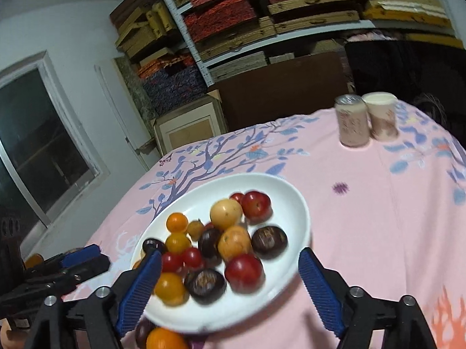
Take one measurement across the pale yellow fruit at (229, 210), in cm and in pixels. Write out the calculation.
Physical span: about 4.1 cm
Edges: (211, 221), (240, 205)
Apparent span = sqrt((240 - 211)^2 + (221 - 205)^2) = 33 px
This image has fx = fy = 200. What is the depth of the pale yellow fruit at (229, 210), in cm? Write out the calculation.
Distance = focal length * physical span / apparent span = 200 * 4.1 / 33 = 24.8 cm
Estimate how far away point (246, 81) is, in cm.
115.3
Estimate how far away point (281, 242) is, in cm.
21.4
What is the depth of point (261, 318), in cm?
17.5
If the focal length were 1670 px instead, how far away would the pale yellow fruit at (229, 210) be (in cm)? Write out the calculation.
Distance = focal length * physical span / apparent span = 1670 * 4.1 / 33 = 207.5 cm
